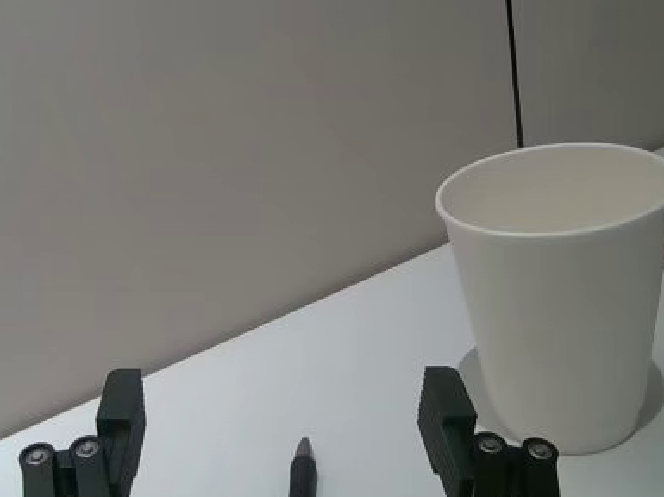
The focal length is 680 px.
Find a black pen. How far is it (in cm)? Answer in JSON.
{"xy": [304, 471], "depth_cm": 30.4}
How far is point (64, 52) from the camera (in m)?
0.351
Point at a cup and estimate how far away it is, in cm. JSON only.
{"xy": [542, 340], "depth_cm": 26.3}
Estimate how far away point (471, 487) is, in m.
0.148
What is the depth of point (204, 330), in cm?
43.9
